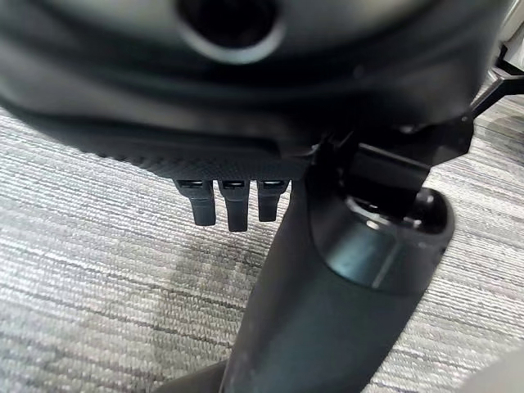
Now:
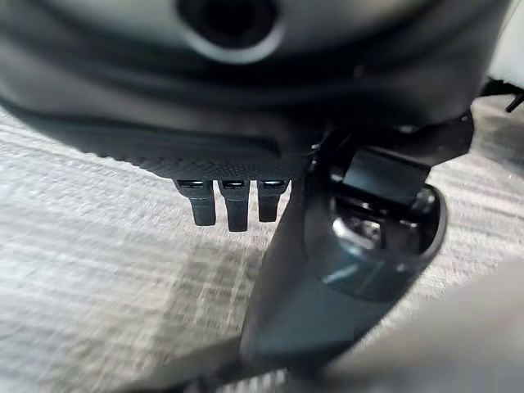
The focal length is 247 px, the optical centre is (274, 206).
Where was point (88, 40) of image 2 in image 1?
on the gripper
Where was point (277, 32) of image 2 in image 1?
on the gripper
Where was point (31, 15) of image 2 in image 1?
on the gripper
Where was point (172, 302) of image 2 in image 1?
[166, 313]
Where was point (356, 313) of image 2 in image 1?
on the gripper
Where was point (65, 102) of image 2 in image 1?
on the gripper
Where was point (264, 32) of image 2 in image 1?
on the gripper
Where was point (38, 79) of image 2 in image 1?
on the gripper
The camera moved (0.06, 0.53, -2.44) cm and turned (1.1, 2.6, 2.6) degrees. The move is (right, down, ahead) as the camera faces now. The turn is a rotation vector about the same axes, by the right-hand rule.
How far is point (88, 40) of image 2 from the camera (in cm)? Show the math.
In image 1: it moves with the camera, so can't triangulate
Estimated depth: about 4.3 cm
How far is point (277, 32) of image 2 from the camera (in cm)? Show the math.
In image 1: it moves with the camera, so can't triangulate
Estimated depth: about 4.4 cm
